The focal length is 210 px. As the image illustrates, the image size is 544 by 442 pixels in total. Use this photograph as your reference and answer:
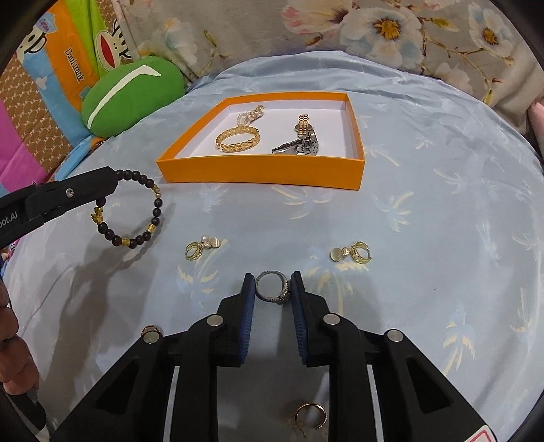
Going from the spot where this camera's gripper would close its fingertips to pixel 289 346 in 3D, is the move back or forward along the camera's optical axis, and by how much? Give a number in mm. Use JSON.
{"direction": "back", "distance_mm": 27}

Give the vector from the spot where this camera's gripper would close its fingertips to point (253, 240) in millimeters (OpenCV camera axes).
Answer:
(-15, -28, 22)

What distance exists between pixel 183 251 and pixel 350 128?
238 mm

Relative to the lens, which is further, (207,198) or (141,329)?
(207,198)

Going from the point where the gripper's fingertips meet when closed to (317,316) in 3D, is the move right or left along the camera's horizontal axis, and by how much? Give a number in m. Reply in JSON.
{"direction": "right", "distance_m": 0.018}

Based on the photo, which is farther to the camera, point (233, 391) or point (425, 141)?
point (425, 141)

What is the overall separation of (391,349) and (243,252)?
0.11 m

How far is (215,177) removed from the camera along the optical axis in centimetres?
19.5

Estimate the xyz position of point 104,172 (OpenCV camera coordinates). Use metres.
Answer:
(-0.108, -0.036, 0.099)

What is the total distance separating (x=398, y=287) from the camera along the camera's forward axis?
11.2 cm

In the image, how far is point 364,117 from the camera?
26.7 cm

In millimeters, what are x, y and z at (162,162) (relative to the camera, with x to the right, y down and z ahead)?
(-118, -70, 192)

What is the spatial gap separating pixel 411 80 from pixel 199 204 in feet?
1.65

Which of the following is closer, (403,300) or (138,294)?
(403,300)

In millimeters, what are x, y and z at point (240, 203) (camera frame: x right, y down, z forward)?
(-28, -22, 177)

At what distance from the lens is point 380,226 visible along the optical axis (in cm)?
14.3

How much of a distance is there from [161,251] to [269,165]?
11.6 centimetres

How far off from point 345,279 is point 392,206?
0.265ft

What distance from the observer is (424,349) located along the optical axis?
0.08 metres

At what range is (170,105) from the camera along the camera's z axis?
437 millimetres

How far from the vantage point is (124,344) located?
10.6 cm

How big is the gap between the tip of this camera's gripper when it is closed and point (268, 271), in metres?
0.01

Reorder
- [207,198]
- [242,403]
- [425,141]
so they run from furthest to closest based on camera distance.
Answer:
[425,141] → [207,198] → [242,403]

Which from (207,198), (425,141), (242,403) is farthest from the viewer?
(425,141)

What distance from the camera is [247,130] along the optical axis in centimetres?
26.4

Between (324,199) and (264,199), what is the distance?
0.165 ft

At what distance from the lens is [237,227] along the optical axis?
0.527 ft
